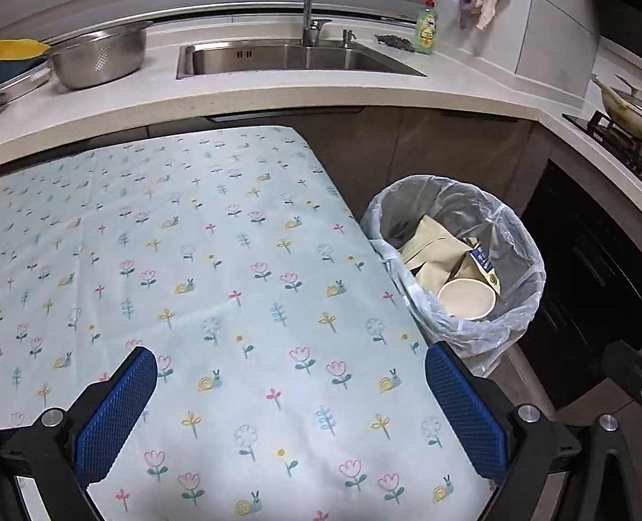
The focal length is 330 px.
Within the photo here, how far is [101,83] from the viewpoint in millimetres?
511

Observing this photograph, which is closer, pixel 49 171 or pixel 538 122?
pixel 49 171

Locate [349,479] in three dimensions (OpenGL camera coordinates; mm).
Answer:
(23, -147, -186)

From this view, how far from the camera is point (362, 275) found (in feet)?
1.019

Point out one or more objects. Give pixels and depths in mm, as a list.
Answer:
- flower-patterned tablecloth (180, 302): 268 mm
- sink (287, 60): 882 mm

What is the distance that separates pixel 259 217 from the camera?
35.5 centimetres

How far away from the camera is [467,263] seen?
390 mm

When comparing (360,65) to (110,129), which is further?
(360,65)

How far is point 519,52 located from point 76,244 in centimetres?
116.8

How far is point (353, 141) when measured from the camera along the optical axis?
643mm

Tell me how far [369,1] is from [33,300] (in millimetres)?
1293

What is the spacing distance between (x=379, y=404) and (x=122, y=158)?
0.487 meters

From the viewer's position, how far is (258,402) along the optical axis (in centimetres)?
21.8

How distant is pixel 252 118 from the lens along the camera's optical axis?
1.712ft

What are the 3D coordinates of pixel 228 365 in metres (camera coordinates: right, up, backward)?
(-0.069, -0.081, -0.235)

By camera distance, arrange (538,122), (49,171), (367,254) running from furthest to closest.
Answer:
(538,122)
(49,171)
(367,254)

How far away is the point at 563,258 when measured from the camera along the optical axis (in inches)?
31.63

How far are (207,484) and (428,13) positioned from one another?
126.8cm
